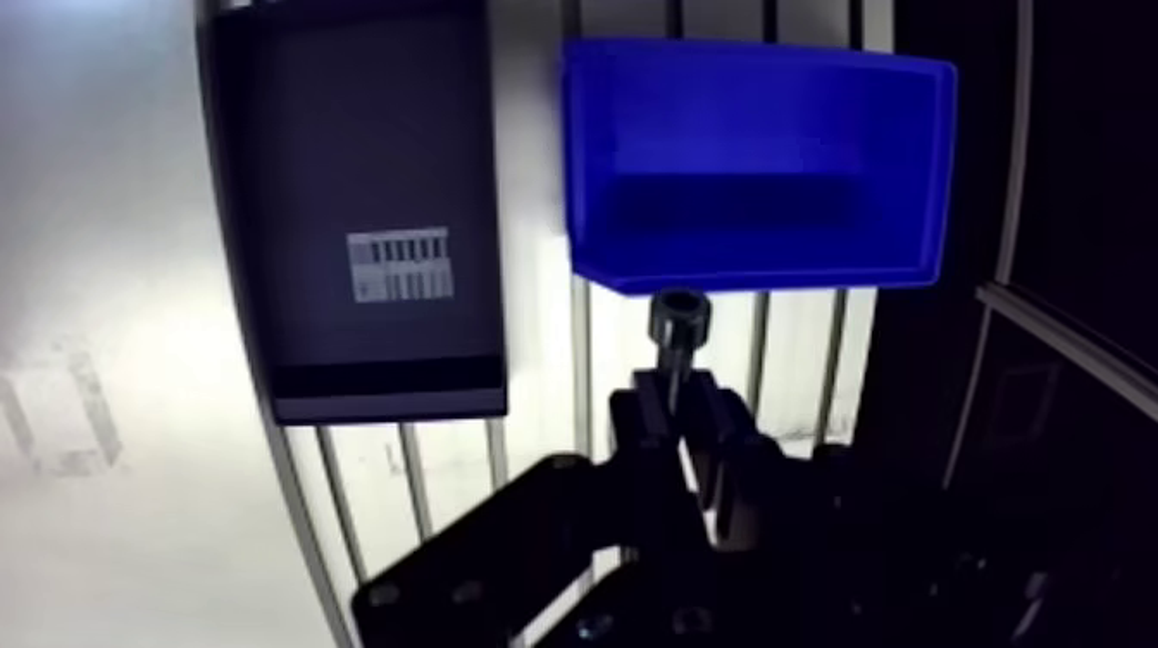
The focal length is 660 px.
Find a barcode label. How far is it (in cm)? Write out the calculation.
Position in the image: (400, 267)
Edge pixels: (350, 269), (450, 262)
Apparent size = √((450 - 350)² + (269 - 262)²) = 100 px
Physical size ≈ 5.1 cm
Depth = focal length × physical size / apparent size = 660 × 5.1 / 100 = 33.7 cm
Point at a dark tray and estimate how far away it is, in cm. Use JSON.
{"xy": [345, 137], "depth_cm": 29.4}
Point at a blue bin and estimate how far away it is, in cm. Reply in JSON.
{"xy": [753, 255], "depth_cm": 28.9}
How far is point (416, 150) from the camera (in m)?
0.300
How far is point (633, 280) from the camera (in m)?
0.268
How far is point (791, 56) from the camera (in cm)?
22.9
